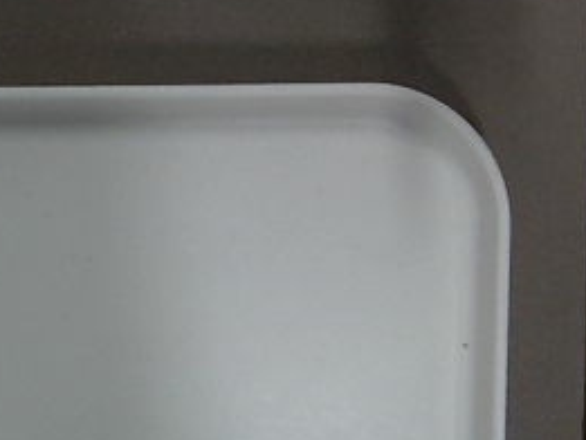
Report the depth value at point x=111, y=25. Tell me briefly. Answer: Around 25.3 centimeters.
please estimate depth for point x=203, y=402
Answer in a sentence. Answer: I'd say 26.9 centimeters.
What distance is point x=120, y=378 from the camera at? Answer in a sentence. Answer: Point x=120, y=378 sits about 26.6 centimeters away.
